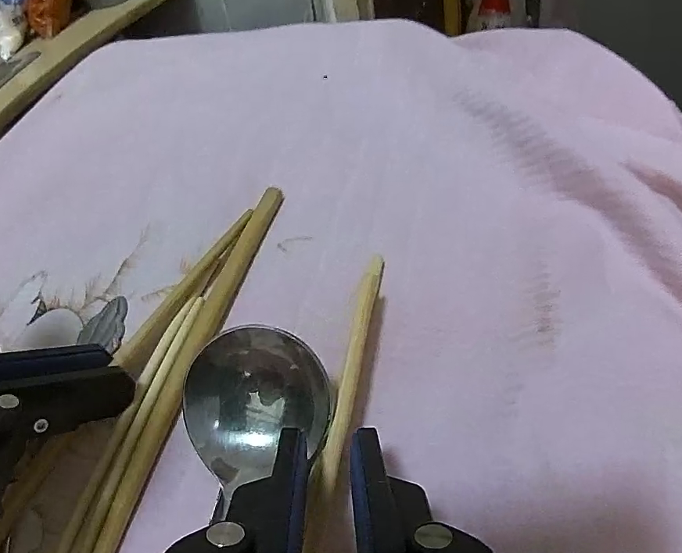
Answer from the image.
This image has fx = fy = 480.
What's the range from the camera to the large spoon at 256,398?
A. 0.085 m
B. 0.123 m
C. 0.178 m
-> B.
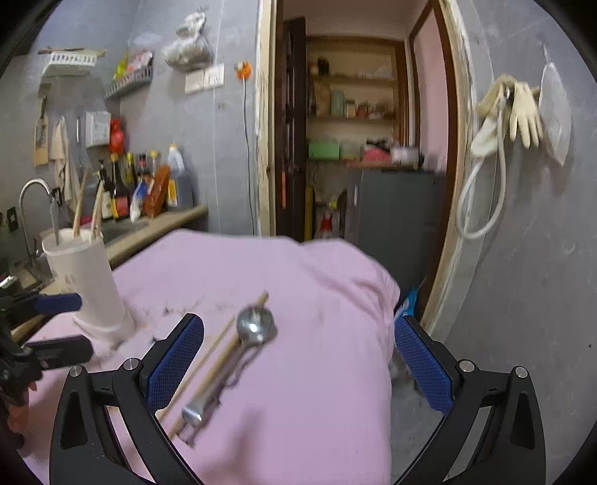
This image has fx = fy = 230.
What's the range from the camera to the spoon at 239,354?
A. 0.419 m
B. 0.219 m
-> B.
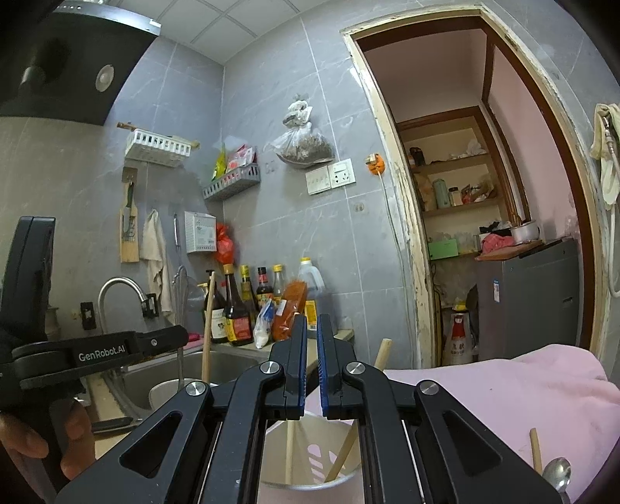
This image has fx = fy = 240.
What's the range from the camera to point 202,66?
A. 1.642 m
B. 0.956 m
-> B.
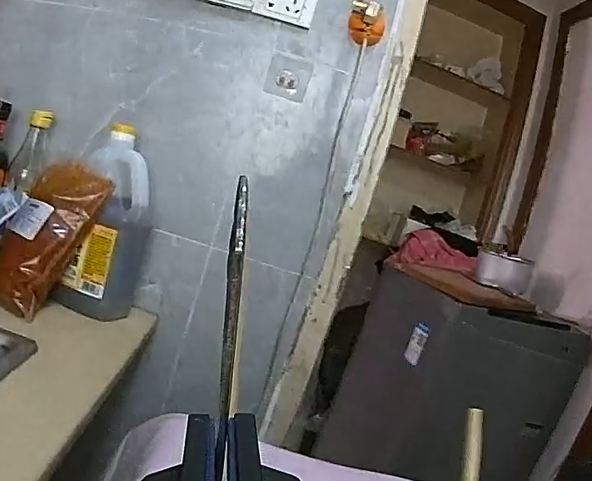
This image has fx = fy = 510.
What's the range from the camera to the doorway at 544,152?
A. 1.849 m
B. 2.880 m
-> A.
